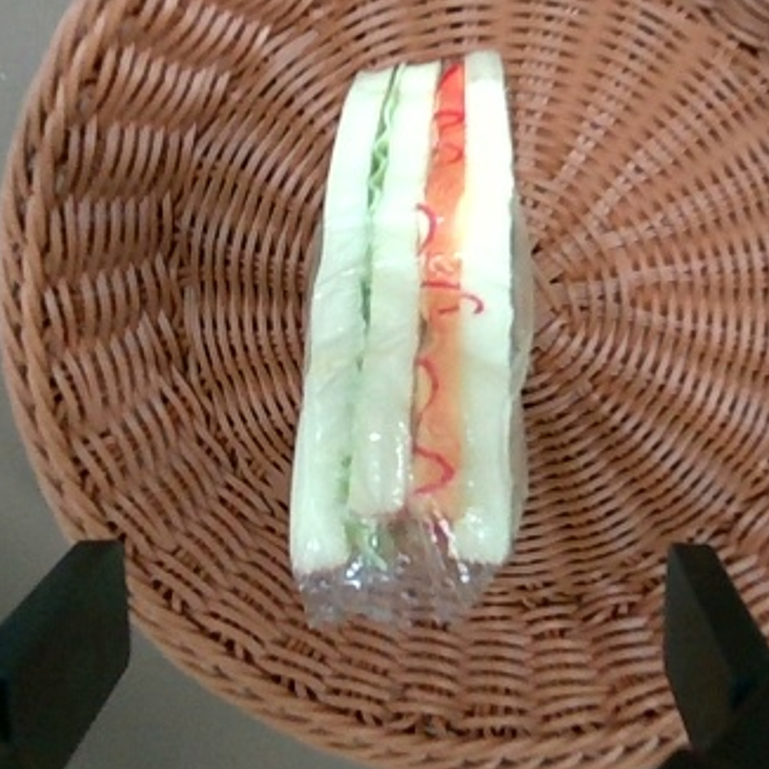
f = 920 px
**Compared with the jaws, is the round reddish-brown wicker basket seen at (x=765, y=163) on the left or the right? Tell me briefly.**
For the round reddish-brown wicker basket, it's right.

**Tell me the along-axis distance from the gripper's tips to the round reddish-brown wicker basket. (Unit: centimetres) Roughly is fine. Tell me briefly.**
13 cm ahead.

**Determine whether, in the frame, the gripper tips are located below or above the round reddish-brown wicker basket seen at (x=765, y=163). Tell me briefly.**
In the frame, the gripper tips are below the round reddish-brown wicker basket seen at (x=765, y=163).

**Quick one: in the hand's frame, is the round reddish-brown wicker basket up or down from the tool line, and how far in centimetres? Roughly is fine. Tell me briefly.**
Should be 6 cm up.

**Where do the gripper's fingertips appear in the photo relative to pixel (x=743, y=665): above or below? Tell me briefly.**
The gripper's fingertips appear above pixel (x=743, y=665) in the photo.

